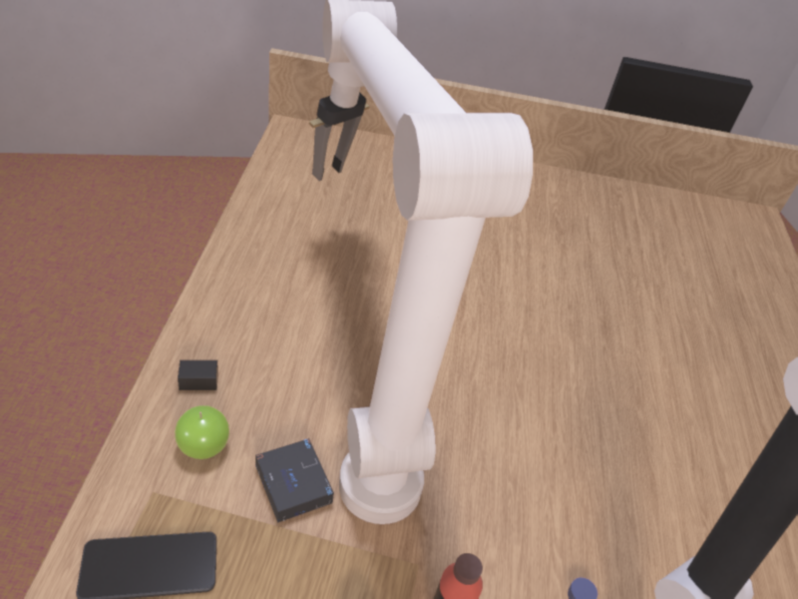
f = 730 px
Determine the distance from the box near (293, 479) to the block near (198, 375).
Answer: 21.7 centimetres
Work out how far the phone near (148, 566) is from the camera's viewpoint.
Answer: 85.6 centimetres
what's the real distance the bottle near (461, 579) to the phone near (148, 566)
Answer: 36.8 centimetres
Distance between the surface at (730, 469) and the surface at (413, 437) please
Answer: 52.9 centimetres
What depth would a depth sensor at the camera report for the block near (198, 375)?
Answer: 103.8 centimetres
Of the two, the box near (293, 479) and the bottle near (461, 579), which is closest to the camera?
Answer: The bottle
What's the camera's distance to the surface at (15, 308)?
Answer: 232.6 centimetres
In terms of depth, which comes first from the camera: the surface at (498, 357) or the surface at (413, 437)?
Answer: The surface at (413, 437)
